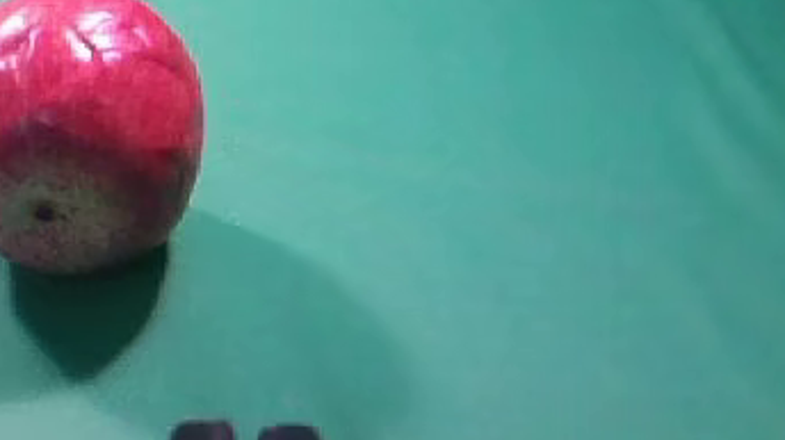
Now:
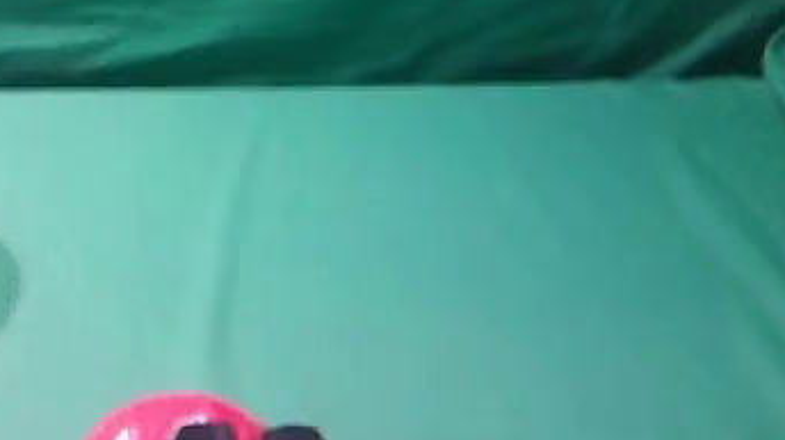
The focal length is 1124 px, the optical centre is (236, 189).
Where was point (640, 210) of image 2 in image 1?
out of view
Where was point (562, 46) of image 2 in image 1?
out of view
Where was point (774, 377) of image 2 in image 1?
[710, 129]
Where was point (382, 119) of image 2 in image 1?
out of view
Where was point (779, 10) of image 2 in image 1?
out of view
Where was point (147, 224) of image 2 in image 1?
out of view
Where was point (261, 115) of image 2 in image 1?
out of view
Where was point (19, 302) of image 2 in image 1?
out of view
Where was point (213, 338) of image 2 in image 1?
hidden
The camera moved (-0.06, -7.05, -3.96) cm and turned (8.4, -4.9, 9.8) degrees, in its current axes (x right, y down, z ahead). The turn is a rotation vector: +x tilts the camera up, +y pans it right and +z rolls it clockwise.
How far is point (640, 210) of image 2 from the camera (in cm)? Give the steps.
Same point in image 1: out of view, so can't triangulate
Depth ≈ 57.4 cm
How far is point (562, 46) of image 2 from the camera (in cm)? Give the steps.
Same point in image 1: out of view, so can't triangulate
Depth ≈ 74.4 cm
